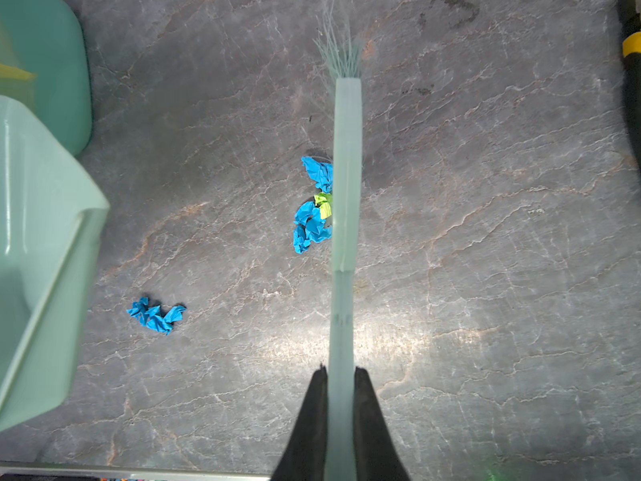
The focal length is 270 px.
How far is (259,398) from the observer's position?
1.036 ft

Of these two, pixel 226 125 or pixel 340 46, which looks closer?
pixel 340 46

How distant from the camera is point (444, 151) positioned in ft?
0.772

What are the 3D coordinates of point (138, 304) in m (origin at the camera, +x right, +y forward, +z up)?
(-0.211, 0.331, -0.069)

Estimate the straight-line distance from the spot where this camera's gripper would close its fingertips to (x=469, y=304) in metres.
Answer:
0.198

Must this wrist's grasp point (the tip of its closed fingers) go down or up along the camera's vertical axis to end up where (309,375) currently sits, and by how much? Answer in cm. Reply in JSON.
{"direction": "down", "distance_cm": 8.8}

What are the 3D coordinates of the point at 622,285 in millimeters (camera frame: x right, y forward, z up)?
(251, 208, -35)

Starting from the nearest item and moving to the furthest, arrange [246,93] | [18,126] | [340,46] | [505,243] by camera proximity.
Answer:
[18,126], [505,243], [340,46], [246,93]

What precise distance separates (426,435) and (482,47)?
1.122ft

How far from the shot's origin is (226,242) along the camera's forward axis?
30.7cm

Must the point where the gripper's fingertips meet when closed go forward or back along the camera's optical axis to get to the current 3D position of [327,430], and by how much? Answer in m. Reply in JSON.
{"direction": "back", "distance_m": 0.019}

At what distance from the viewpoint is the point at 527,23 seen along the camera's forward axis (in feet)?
0.680

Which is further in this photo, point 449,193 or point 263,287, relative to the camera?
point 263,287

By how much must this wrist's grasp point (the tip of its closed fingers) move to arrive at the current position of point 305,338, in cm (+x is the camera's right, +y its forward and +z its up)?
(-2.0, 19.6, -5.0)

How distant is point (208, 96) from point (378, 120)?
7.29 inches

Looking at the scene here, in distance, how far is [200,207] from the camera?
0.311m

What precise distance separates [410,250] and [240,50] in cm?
25.7

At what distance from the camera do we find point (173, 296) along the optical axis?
33.4cm

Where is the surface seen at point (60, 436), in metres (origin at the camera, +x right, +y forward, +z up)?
(-0.366, 0.415, -0.258)

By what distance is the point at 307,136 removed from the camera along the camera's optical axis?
0.882 ft

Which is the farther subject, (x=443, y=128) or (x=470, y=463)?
(x=470, y=463)

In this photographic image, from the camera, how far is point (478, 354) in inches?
9.66

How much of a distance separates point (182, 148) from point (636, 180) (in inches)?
16.76

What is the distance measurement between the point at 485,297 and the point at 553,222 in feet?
0.269

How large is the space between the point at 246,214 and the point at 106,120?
209mm

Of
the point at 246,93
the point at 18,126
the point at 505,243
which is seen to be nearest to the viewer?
the point at 18,126

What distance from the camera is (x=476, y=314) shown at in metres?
0.242
